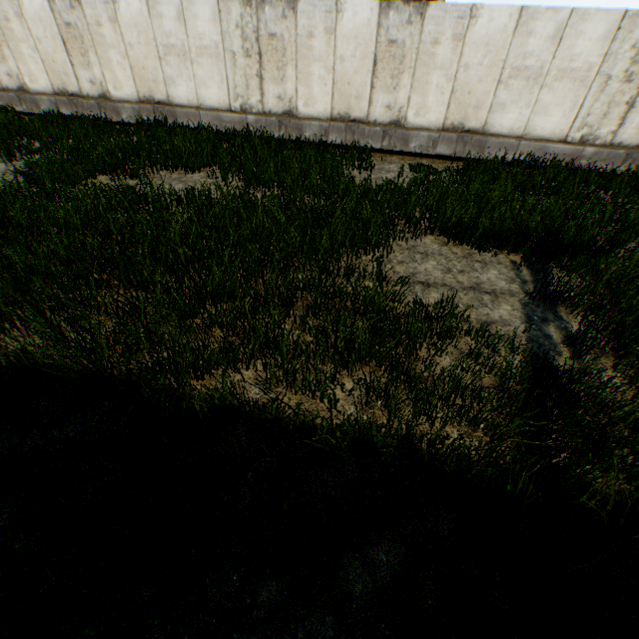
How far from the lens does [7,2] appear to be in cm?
1093

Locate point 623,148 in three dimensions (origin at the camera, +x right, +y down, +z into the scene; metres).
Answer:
(9.15, -5.15, 9.62)

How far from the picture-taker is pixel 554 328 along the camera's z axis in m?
4.31

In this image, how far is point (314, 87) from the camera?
10.4 m

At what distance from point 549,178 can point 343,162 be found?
19.3ft

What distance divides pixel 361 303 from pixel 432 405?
1.59 metres

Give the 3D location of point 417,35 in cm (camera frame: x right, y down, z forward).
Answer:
(280, -809, 910)

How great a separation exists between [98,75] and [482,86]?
1330 centimetres

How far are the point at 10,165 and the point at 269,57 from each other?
8061 millimetres

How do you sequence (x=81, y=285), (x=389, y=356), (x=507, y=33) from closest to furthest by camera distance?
(x=389, y=356) < (x=81, y=285) < (x=507, y=33)

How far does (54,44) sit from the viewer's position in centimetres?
1141

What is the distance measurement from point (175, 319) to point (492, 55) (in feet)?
37.0

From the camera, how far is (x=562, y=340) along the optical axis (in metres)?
4.14

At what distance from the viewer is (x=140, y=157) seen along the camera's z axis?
28.3ft

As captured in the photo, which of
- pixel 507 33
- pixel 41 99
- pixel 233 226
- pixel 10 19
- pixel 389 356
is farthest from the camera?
pixel 41 99

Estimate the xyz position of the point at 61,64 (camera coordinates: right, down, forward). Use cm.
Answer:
(-952, -941, 1178)

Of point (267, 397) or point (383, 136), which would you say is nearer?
point (267, 397)

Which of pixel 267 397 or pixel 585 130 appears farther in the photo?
pixel 585 130

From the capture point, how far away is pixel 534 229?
6.15m

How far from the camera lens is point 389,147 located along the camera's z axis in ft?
36.0

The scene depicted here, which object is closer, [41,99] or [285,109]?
[285,109]

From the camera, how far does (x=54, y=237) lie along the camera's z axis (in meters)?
4.86

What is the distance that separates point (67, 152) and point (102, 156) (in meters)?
1.88
